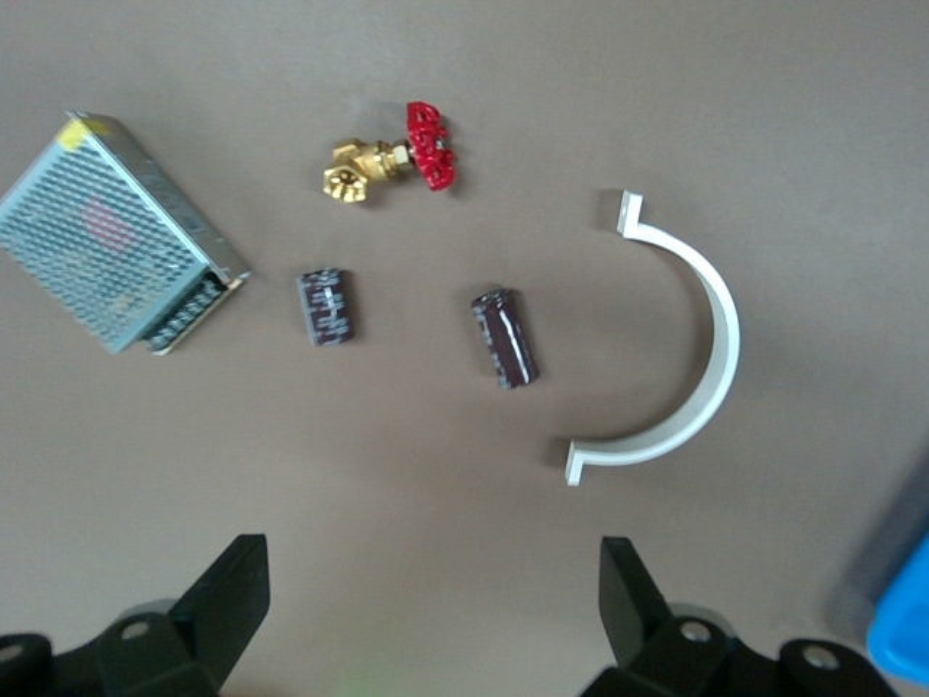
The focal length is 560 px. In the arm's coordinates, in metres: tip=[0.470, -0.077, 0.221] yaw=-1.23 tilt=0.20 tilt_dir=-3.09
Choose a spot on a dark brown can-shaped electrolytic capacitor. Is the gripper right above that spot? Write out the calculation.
Dark brown can-shaped electrolytic capacitor: at (495, 308)
Spot straight below the gripper: (473, 350)
Error right in the picture ≈ 0.016 m
Error up in the picture ≈ 0.034 m
Picture right, in the arm's axes = (cos(yaw), sin(yaw)) = (cos(-1.23), sin(-1.23)) = (0.334, -0.942)
Picture up, in the arm's axes = (-sin(yaw), cos(yaw)) = (0.942, 0.334)
Move = error right · picture right + error up · picture up = 0.016 · (0.334, -0.942) + 0.034 · (0.942, 0.334) = (0.037, -0.004) m
Target = tip + move = (0.470, -0.077) + (0.037, -0.004) = (0.507, -0.081) m
Length of the move = √(0.037² + (-0.004)²) = 0.037 m
Lined up (within 0.02 m)? 0.037 ≥ 0.02, so no
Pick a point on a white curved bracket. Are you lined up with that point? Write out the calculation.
White curved bracket: at (656, 442)
Spot straight below the gripper: (473, 350)
Error right in the picture ≈ 0.126 m
Error up in the picture ≈ -0.061 m
Picture right, in the arm's axes = (cos(yaw), sin(yaw)) = (cos(-1.23), sin(-1.23)) = (0.334, -0.942)
Picture up, in the arm's axes = (-sin(yaw), cos(yaw)) = (0.942, 0.334)
Move = error right · picture right + error up · picture up = 0.126 · (0.334, -0.942) + (-0.061) · (0.942, 0.334) = (-0.015, -0.139) m
Target = tip + move = (0.470, -0.077) + (-0.015, -0.139) = (0.455, -0.216) m
Length of the move = √((-0.015)² + (-0.139)²) = 0.140 m
Lined up (within 0.02 m)? 0.140 ≥ 0.02, so no
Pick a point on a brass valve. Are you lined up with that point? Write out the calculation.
Brass valve: at (363, 163)
Spot straight below the gripper: (473, 350)
Error right in the picture ≈ -0.060 m
Error up in the picture ≈ 0.124 m
Picture right, in the arm's axes = (cos(yaw), sin(yaw)) = (cos(-1.23), sin(-1.23)) = (0.334, -0.942)
Picture up, in the arm's axes = (-sin(yaw), cos(yaw)) = (0.942, 0.334)
Move = error right · picture right + error up · picture up = -0.060 · (0.334, -0.942) + 0.124 · (0.942, 0.334) = (0.097, 0.098) m
Target = tip + move = (0.470, -0.077) + (0.097, 0.098) = (0.567, 0.021) m
Length of the move = √(0.097² + 0.098²) = 0.138 m
Lined up (within 0.02 m)? 0.138 ≥ 0.02, so no
